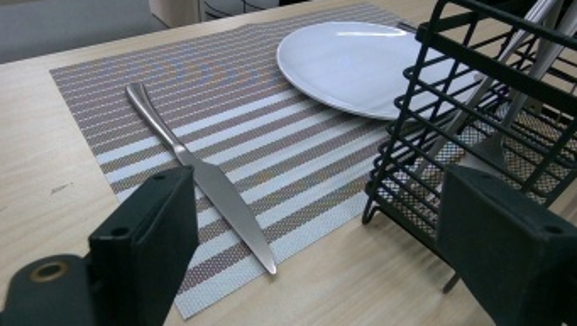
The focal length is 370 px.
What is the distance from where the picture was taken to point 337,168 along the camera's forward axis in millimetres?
282

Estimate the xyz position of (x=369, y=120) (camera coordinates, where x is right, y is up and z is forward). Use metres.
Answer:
(0.074, 0.038, 0.332)

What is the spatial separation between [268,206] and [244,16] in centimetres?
33.1

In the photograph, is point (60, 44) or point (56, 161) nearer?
point (56, 161)

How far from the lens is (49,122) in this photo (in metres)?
0.298

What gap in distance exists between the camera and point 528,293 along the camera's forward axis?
6.8 centimetres

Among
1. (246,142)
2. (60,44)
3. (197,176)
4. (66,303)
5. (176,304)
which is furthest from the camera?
(60,44)

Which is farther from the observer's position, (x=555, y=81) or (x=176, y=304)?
(x=555, y=81)

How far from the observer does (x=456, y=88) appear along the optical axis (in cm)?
36.6

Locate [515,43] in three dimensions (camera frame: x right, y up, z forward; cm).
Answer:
(12.1, 6.4, 19.4)

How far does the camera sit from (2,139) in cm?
27.9

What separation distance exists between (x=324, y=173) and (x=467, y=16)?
14.1 centimetres

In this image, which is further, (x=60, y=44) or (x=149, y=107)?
(x=60, y=44)

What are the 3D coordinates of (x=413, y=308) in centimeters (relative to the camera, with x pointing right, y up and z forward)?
(7.0, -8.1, 20.3)

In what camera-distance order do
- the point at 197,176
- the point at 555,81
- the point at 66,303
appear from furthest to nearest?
the point at 555,81
the point at 197,176
the point at 66,303

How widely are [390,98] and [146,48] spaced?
0.267m

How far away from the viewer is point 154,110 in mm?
312

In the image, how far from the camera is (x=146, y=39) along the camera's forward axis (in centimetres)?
41.6

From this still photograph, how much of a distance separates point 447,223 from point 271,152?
20.4 centimetres

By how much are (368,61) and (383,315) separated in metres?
0.286

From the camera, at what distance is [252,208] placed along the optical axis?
0.246 metres

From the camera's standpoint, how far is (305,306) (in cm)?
19.9

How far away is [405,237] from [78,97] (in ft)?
0.974
